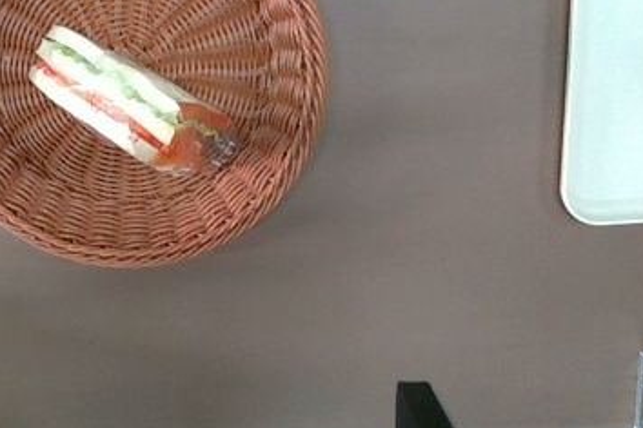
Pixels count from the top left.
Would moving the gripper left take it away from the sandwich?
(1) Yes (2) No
2
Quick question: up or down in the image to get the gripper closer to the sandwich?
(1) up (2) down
1
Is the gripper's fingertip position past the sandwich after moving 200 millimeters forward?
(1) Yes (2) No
2
